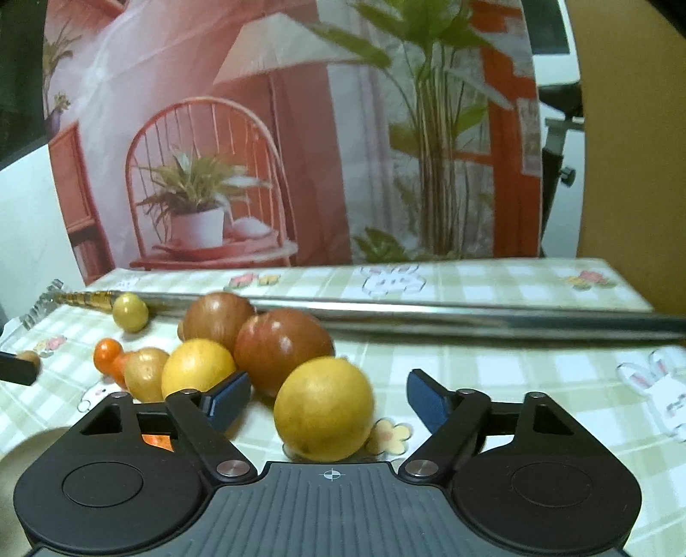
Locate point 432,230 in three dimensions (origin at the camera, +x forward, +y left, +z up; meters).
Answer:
(0.586, -0.197, 0.132)

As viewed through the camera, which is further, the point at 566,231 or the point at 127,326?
the point at 566,231

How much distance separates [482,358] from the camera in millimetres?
227

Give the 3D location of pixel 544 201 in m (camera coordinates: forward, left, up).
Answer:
(0.690, -0.574, 0.263)

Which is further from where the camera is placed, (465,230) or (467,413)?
(465,230)

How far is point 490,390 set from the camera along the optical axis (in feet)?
0.646

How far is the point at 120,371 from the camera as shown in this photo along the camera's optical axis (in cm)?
23.3

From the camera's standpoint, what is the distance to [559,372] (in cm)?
19.3

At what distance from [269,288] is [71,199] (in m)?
0.775

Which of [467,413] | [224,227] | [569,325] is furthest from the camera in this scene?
[224,227]

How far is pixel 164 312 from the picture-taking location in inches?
13.81

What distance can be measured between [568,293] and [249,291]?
0.385 metres

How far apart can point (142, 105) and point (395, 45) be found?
1.805 feet

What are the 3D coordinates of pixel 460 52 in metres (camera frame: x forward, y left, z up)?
(0.409, -0.232, 0.441)

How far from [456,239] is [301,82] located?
1.378 ft

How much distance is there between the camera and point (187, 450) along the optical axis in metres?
0.065

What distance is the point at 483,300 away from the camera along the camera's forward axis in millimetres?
303

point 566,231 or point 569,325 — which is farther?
point 566,231

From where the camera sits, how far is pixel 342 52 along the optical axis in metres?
0.450

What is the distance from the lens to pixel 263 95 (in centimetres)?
50.8

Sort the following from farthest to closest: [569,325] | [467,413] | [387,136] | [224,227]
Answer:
[224,227] → [387,136] → [569,325] → [467,413]

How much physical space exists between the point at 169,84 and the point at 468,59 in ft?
1.968

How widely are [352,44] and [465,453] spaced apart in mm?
618
